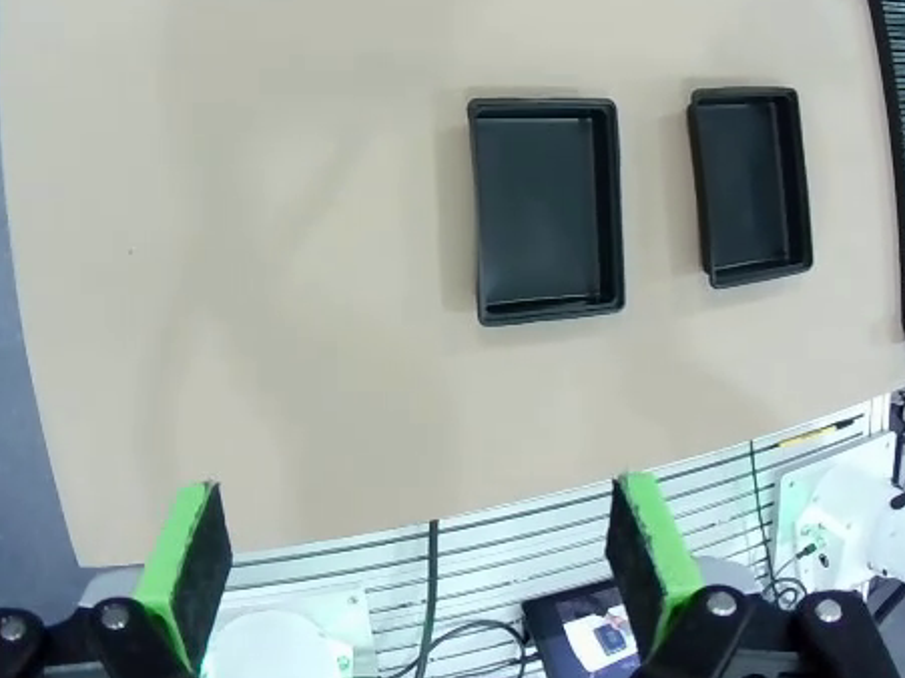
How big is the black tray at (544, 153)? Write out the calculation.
Physical size ≈ 18.8 cm
Opposite edges: (541, 101), (552, 318)
Size in the image = sqrt((552 - 541)^2 + (318 - 101)^2) = 217 px
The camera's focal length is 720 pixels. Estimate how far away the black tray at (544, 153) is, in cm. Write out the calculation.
Depth = focal length * physical size / size in the image = 720 * 18.8 / 217 = 62.4 cm
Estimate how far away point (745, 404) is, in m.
0.71
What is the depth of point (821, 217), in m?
0.71
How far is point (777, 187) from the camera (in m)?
0.69
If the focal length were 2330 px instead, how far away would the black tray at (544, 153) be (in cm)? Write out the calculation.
Depth = focal length * physical size / size in the image = 2330 * 18.8 / 217 = 201.9 cm
